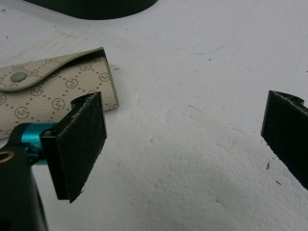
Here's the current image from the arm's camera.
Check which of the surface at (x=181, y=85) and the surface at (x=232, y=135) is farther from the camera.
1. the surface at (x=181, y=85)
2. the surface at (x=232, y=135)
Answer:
1
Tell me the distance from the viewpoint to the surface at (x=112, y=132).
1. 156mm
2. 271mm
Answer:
1
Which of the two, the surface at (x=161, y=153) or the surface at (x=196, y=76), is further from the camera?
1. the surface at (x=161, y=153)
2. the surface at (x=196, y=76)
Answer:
2
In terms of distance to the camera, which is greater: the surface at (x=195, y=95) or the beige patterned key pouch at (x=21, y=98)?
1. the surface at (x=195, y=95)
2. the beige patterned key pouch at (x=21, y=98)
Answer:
1
